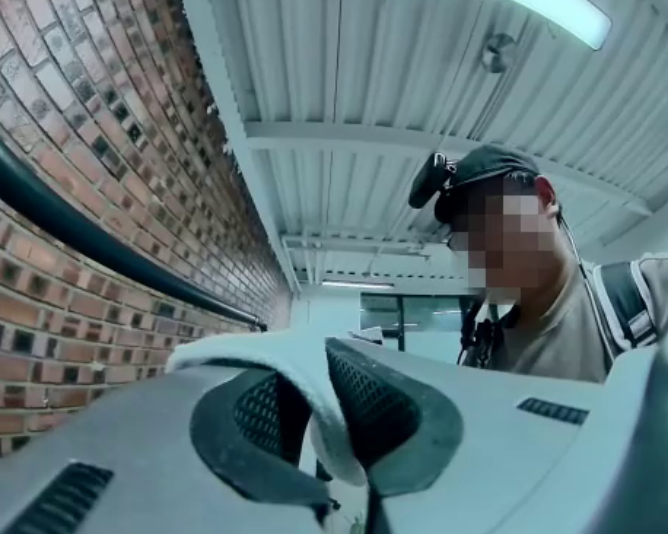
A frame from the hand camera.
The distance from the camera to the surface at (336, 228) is 292 cm.
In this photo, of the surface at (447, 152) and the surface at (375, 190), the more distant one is the surface at (375, 190).
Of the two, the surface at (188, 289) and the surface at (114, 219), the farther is the surface at (114, 219).
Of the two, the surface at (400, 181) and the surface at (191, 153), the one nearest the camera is the surface at (191, 153).
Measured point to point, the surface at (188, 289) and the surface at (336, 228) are 273 cm apart.
